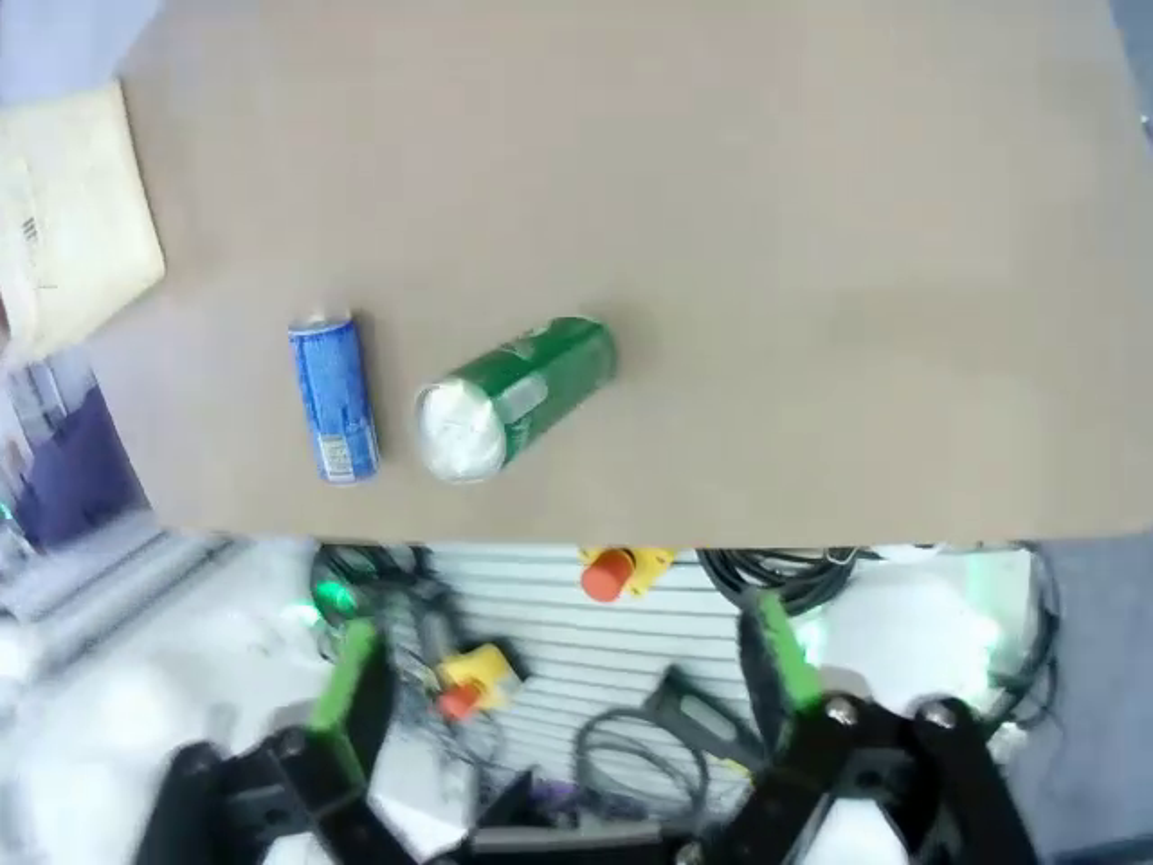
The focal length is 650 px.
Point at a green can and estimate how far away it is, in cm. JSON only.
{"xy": [494, 404], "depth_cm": 28.2}
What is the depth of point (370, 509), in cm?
57.8
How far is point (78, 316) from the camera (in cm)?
54.3
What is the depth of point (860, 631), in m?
0.462
